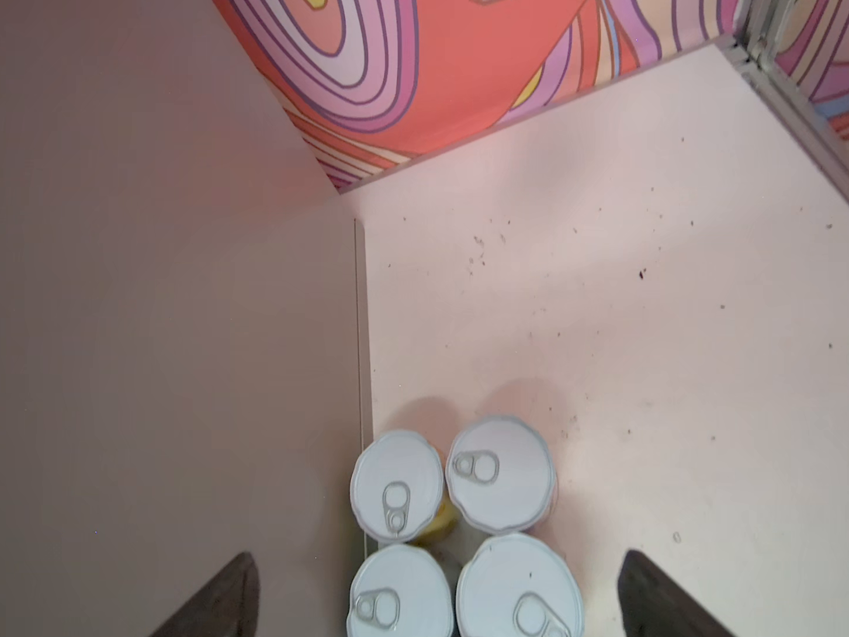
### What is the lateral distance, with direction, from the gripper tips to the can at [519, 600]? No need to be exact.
55 millimeters to the right, roughly.

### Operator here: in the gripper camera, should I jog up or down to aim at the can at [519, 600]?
Nudge it down.

